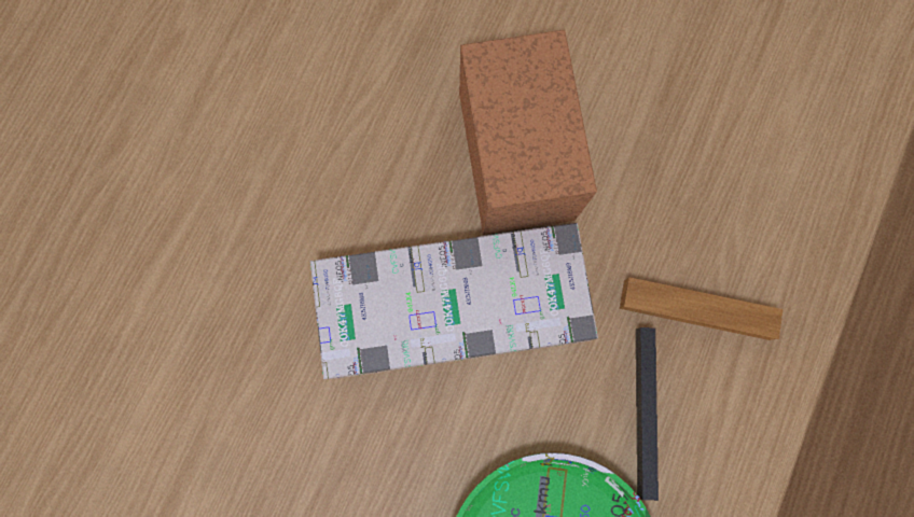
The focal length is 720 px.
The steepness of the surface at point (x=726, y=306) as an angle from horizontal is 0 degrees.
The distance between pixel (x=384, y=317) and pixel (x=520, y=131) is 4.9 inches.
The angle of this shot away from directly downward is 10 degrees.
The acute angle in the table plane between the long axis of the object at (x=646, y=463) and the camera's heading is 0 degrees.
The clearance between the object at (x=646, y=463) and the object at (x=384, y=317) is 1.1 inches.
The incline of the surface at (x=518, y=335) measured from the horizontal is 0 degrees.
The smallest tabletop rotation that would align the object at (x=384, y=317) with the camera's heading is 79 degrees.
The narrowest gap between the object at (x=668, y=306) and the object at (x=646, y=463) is 0.3 inches.
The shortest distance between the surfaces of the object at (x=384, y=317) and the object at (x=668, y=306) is 0.8 inches.
